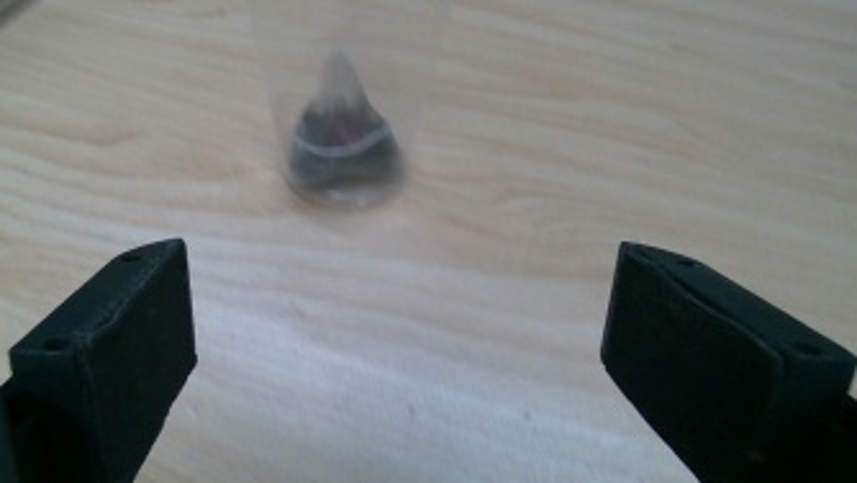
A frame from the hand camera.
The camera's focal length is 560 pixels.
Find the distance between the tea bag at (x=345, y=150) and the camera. approximately 18.7 cm
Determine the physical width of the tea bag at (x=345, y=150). approximately 2.8 cm
